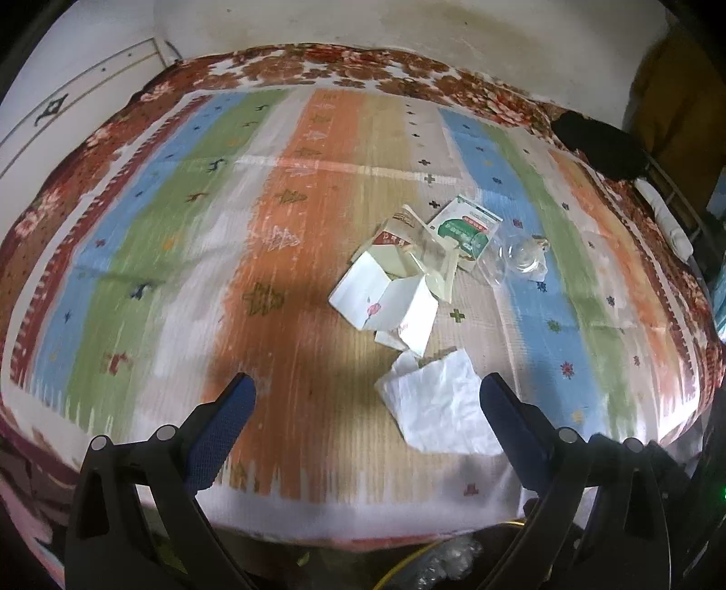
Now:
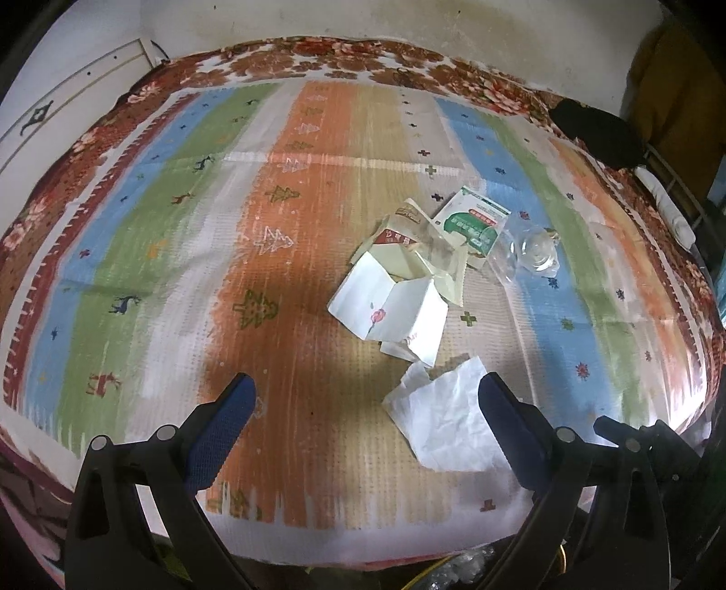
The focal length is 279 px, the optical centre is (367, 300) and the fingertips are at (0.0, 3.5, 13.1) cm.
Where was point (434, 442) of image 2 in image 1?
[420, 423]
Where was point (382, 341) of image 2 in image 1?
[376, 331]
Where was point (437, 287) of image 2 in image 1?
[428, 284]
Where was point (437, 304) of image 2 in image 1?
[428, 300]
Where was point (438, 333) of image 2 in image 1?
[428, 327]
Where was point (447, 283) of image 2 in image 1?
[437, 282]
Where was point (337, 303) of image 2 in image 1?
[338, 297]
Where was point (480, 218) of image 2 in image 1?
[472, 224]
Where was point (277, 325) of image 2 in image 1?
[282, 314]
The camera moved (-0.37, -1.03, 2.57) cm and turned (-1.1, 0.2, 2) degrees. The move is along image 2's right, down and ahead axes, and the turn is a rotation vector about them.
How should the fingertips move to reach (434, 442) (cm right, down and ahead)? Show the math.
Same point in image 1: (420, 423)
Lens distortion: too large to triangulate
Depth by eye ≈ 17.6 cm
Right of the camera ≈ 4.8 cm
Down from the camera ≈ 10.1 cm
From the fingertips = (right, down, depth) - fingertips = (4.8, 10.1, 17.6) - (0.0, 3.5, 13.1) = (4.8, 6.6, 4.5) cm
Between the fingers? no
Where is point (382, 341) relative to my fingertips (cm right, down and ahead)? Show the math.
Same point in image 1: (376, 331)
Lens distortion: small
With the camera's turn undone = (376, 331) rotated by (1.1, -0.2, -2) degrees = (376, 325)
Parallax in y = 325 - 341 = -16 px
Pixels from centre = 325 - 300 = 25 px
Depth = (focal length · move down - pixels from centre · move ahead) / parallax = (279 · (-1.03) - 25 · 2.57) / (-16) = (-287.37 - 64.25) / (-16) = -351.62 / (-16) = 22.0 cm
Right of the camera = (x - centre x) · depth / focal length = (382 - 367) · 22.0 / 279 = 1.2 cm
Down from the camera = (y - centre y) · depth / focal length = (341 - 300) · 22.0 / 279 = 3.2 cm
From the fingertips = (right, down, depth) - fingertips = (1.2, 3.2, 22.0) - (0.0, 3.5, 13.1) = (1.2, -0.3, 8.9) cm
Between the fingers? no
